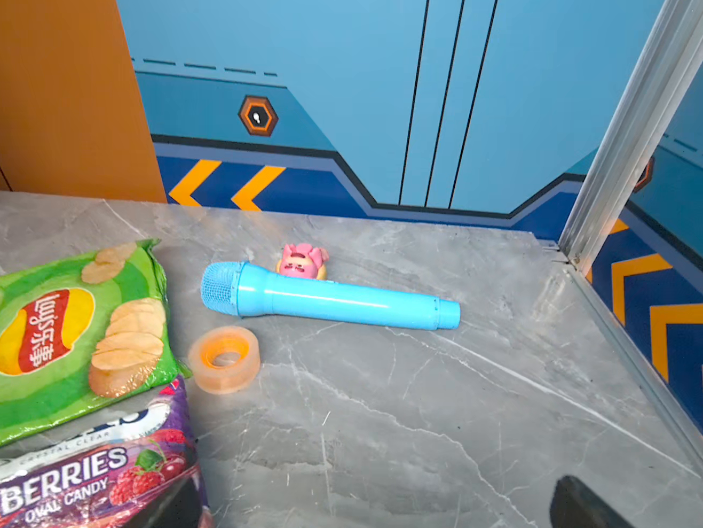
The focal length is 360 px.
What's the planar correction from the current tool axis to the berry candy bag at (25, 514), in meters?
left: 0.167 and down: 0.082
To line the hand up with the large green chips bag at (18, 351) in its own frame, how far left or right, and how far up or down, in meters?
left: 0.267 and down: 0.075
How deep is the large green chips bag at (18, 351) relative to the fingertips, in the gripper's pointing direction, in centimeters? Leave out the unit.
16.5
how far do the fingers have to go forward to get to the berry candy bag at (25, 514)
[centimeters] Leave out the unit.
5.0
